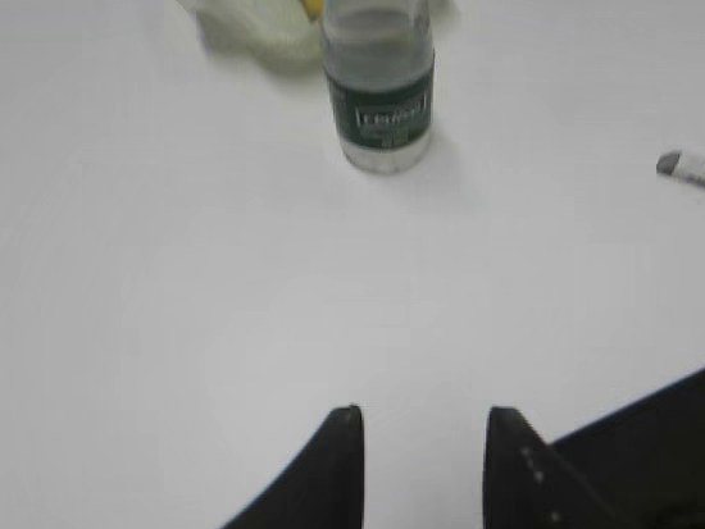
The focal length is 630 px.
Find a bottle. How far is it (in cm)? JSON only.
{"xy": [377, 41], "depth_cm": 31.8}
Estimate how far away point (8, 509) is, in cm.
31.4
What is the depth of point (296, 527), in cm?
7.8
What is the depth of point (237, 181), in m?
0.407
